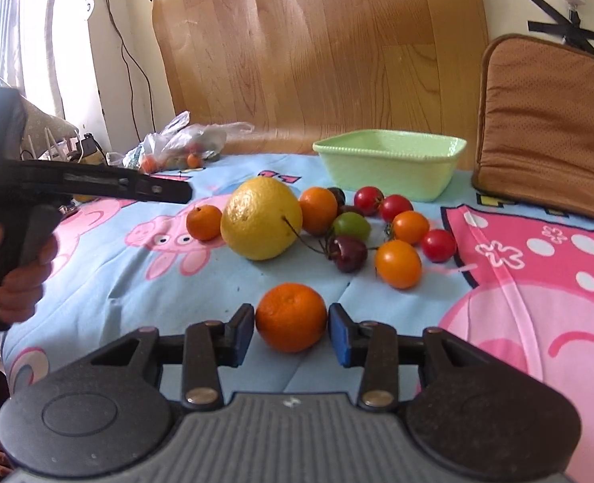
measured depth of the point at [150, 235]: 309 millimetres.
measured depth of the point at [333, 68]: 473 millimetres.
camera-to-point at [98, 364] distance: 64 millimetres.
distance the point at [415, 299] to the point at [222, 378]: 127 millimetres.
the point at [415, 299] depth from viewpoint: 179 millimetres.
